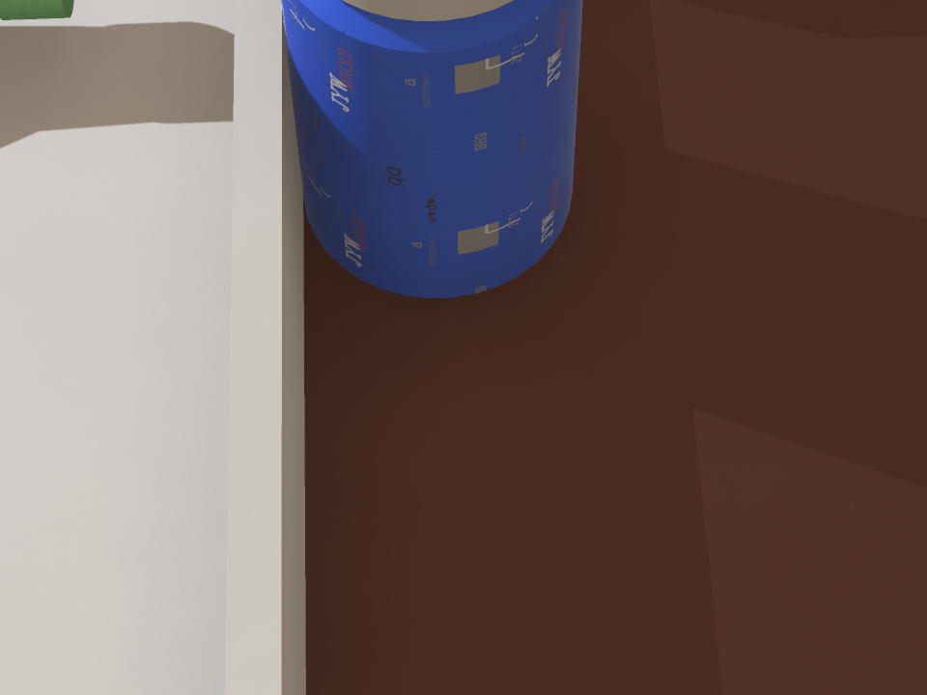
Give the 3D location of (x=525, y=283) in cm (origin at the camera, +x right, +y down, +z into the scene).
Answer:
(1.6, -1.6, 58.9)

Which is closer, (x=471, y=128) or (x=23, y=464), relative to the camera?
(x=471, y=128)

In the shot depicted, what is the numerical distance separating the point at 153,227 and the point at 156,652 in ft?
0.386

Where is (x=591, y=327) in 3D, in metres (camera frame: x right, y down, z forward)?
(0.032, -0.005, 0.582)

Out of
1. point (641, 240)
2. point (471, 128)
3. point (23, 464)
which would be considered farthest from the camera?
point (641, 240)

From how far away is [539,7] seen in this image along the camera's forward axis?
503 mm

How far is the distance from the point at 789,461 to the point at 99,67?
0.692 ft

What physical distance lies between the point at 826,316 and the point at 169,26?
19.2 centimetres

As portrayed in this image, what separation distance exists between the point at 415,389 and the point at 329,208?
0.161 feet

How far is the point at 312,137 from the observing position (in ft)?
1.802

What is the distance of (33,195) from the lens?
60.1 centimetres

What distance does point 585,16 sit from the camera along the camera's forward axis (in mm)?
635

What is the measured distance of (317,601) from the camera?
54.4 cm

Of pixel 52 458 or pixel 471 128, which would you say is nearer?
pixel 471 128

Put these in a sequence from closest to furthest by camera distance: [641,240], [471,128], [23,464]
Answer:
[471,128]
[23,464]
[641,240]

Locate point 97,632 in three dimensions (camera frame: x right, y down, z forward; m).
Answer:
(-0.084, 0.065, 0.537)

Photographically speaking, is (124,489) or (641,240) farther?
(641,240)

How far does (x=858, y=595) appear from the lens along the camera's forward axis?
543 millimetres

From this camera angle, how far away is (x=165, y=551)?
21.55 inches

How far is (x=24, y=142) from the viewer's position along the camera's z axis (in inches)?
24.02

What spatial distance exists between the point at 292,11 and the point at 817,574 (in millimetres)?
177

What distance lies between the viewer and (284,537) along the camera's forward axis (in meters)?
0.477

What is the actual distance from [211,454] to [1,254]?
8.1cm
